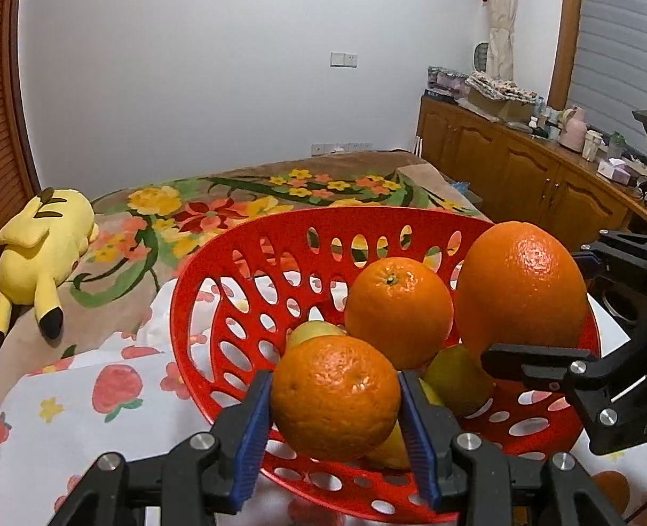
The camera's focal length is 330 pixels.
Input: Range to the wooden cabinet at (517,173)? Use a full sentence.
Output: Along the camera's viewing axis, the wooden cabinet at (517,173) is 138 cm out.
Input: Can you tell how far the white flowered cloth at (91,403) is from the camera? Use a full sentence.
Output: The white flowered cloth at (91,403) is at a depth of 19 cm.
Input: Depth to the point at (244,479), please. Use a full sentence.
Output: The range from the camera to the point at (244,479) is 7 cm.
